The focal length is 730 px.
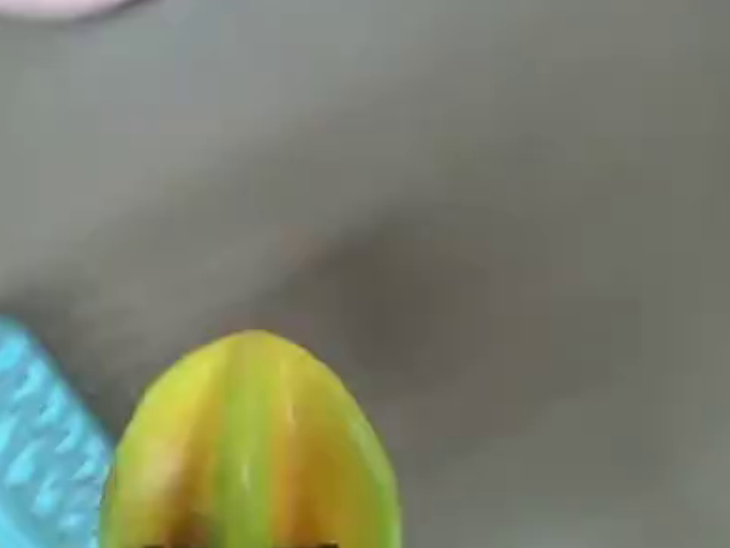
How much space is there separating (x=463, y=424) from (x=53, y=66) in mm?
324

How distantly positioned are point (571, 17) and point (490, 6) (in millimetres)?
44

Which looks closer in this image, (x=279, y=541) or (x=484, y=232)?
(x=279, y=541)

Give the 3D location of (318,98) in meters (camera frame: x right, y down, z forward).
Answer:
(-0.026, -0.094, 0.407)

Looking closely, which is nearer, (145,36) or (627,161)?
(145,36)

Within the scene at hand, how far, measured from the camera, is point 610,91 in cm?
42.8

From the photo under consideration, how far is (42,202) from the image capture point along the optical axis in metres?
0.401

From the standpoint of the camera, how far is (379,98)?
41.1 cm

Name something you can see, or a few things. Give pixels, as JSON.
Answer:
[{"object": "yellow star fruit", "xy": [253, 460]}]

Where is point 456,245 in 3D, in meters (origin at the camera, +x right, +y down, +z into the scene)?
(0.052, -0.016, 0.441)

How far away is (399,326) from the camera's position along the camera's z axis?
17.75 inches

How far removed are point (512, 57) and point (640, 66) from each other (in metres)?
0.071

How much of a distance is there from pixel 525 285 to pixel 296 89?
0.586 feet

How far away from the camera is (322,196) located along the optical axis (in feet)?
1.384

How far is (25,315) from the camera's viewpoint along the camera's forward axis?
417 mm

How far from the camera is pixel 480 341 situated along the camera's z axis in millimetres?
461

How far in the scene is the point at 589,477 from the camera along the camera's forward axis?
0.501 metres

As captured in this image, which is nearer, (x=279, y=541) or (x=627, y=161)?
(x=279, y=541)
